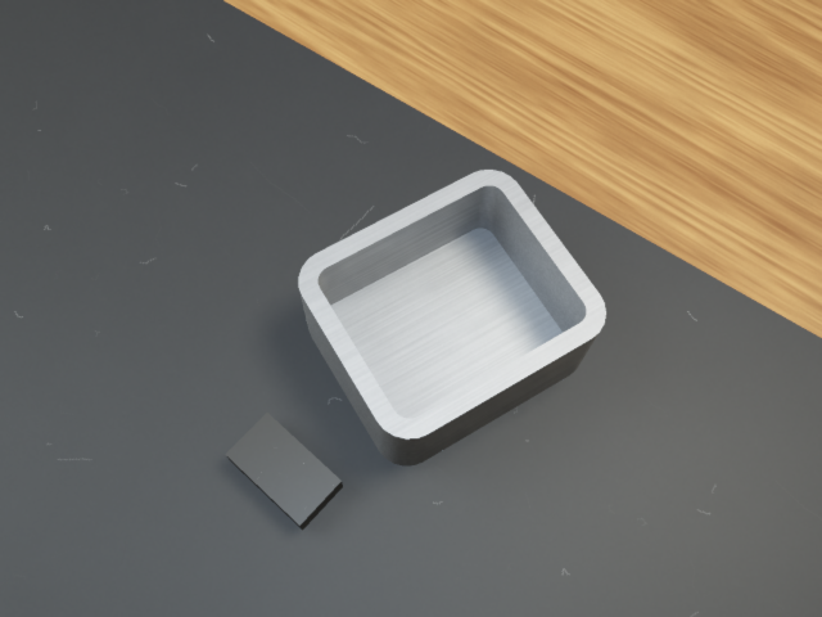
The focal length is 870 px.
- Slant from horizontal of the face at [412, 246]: 90 deg
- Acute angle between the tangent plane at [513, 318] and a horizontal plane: 0 deg
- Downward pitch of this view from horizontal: 67 deg
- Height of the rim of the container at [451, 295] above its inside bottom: 0.034 meters
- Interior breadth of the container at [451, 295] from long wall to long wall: 0.065 meters
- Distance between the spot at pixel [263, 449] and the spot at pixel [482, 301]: 0.104 meters
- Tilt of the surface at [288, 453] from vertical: 90 deg
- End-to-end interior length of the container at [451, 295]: 0.080 meters
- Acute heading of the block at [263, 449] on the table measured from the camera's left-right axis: 42 deg
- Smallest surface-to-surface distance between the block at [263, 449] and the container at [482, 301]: 0.019 meters
